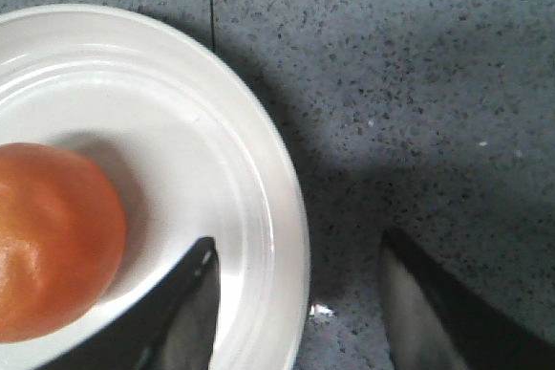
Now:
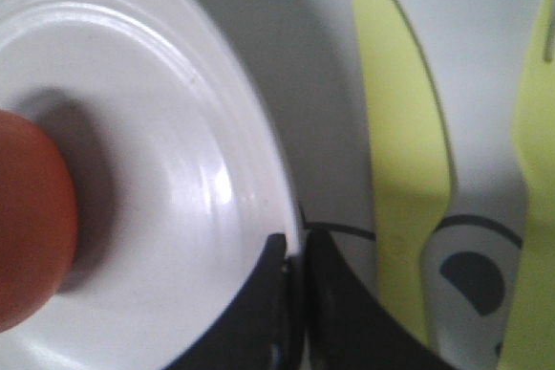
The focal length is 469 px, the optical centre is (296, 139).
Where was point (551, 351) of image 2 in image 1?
out of view
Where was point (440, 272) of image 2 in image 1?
out of view
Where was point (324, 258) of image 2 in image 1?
on the gripper
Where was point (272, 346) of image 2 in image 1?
on the gripper
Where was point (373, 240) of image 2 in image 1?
out of view
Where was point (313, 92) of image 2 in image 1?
out of view
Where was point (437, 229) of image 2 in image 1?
out of view
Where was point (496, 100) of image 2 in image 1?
out of view
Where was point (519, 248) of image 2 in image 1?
out of view
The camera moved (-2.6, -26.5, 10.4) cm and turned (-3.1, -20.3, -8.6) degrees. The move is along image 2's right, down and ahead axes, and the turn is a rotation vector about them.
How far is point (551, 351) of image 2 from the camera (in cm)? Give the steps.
In image 1: out of view, so can't triangulate
Estimated depth ≈ 11.1 cm
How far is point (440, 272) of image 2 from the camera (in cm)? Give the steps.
In image 1: out of view, so can't triangulate
Estimated depth ≈ 12.9 cm
